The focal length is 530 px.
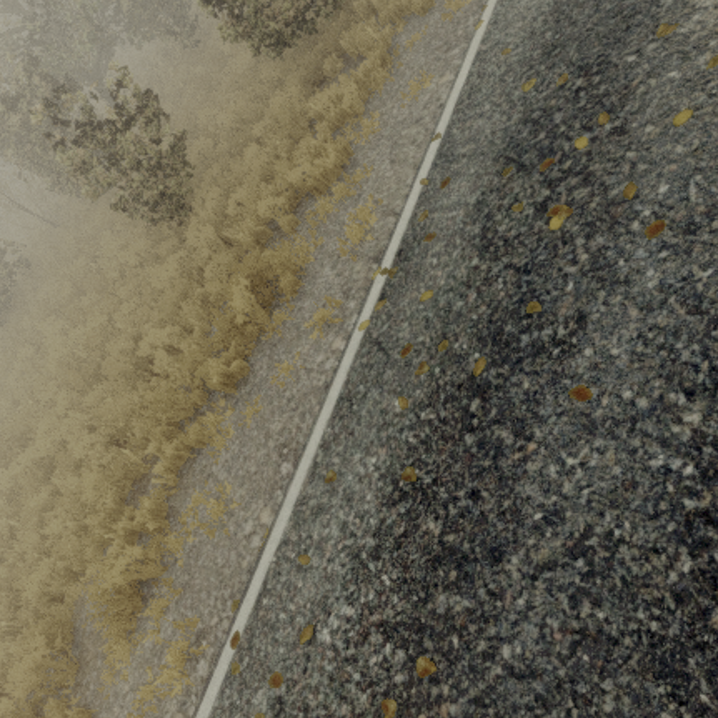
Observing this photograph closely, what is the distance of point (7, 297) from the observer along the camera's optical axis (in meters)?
17.5

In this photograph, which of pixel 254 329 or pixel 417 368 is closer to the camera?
pixel 417 368

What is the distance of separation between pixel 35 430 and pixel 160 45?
19494mm

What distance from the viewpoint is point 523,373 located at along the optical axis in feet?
13.1

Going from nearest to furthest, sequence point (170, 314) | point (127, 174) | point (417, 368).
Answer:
point (417, 368) < point (170, 314) < point (127, 174)

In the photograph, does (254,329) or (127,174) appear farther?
(127,174)

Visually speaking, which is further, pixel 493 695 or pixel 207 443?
pixel 207 443

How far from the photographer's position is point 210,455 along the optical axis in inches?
253

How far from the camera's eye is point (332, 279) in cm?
666

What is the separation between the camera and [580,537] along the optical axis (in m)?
3.20

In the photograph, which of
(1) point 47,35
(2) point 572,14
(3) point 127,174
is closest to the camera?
(2) point 572,14

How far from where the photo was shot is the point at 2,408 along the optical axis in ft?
40.5

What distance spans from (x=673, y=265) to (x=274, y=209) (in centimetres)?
629

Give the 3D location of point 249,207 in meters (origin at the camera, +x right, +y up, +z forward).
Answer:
(-1.74, 2.37, 8.32)

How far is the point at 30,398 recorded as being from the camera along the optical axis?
11605mm

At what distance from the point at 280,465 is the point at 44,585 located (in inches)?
177

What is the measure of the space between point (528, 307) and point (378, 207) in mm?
3130

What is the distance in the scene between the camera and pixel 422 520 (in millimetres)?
3950

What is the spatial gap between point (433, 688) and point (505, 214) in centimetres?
384

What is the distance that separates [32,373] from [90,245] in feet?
13.2

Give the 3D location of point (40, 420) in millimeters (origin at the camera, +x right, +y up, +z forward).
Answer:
(-6314, -1227, 10250)

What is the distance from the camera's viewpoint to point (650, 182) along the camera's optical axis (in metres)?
4.09

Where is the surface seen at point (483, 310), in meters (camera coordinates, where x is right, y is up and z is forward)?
(1.04, 0.40, 4.55)
